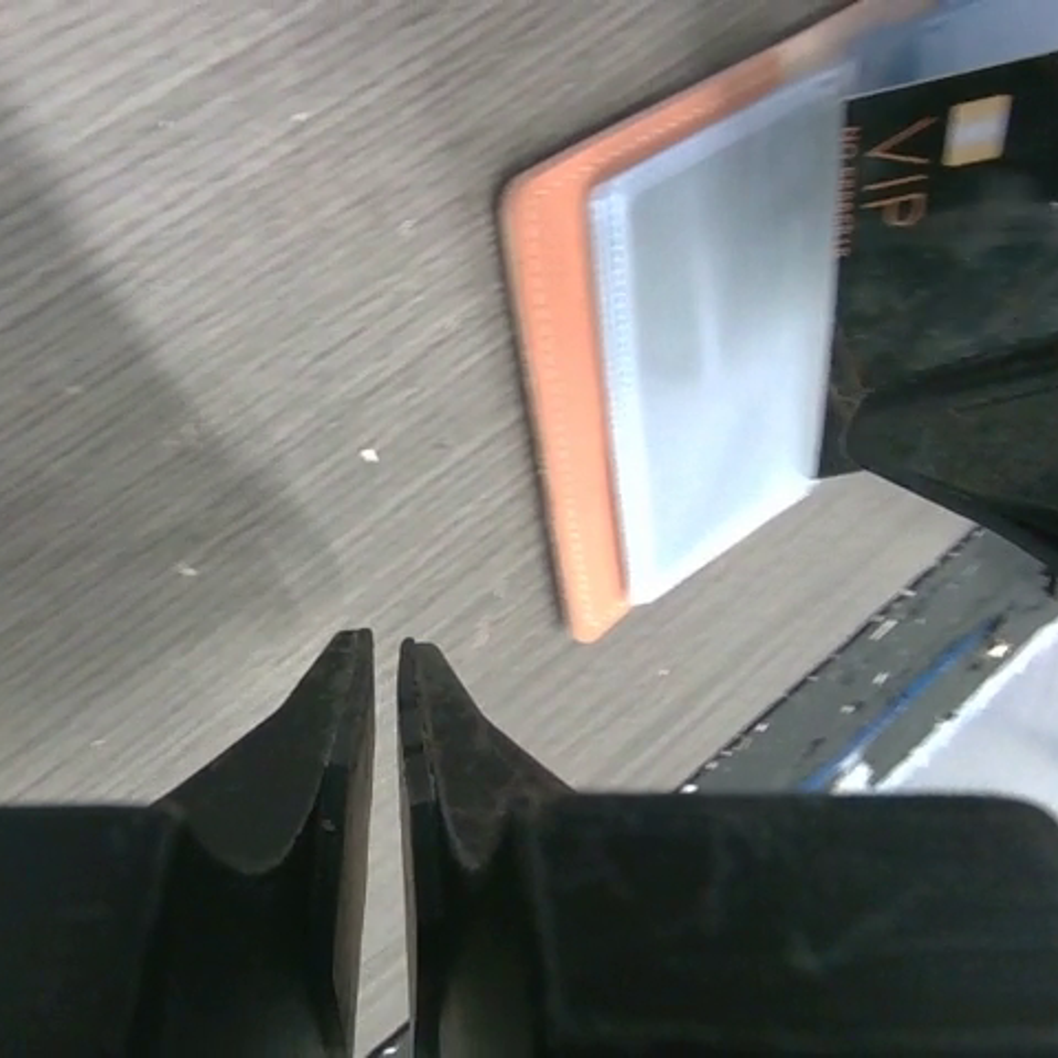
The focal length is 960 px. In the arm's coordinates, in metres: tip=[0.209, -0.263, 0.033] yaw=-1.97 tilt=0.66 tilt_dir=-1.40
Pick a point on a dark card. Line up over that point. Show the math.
Dark card: pixel (984, 177)
Spot straight below the gripper: (313, 587)
Gap right in the picture ≈ 0.125 m
Gap up in the picture ≈ 0.060 m
Picture right, in the arm's axes = (cos(yaw), sin(yaw)) = (cos(-1.97), sin(-1.97)) = (-0.389, -0.921)
Picture up, in the arm's axes = (-sin(yaw), cos(yaw)) = (0.921, -0.389)
Move = gap right × picture right + gap up × picture up = 0.125 × (-0.389, -0.921) + 0.060 × (0.921, -0.389) = (0.007, -0.138) m
Target = tip + move = (0.209, -0.263) + (0.007, -0.138) = (0.216, -0.401) m
Length of the move = √(0.007² + (-0.138)²) = 0.138 m
Lined up before moving (within 0.02 m)? 0.138 ≥ 0.02, so no
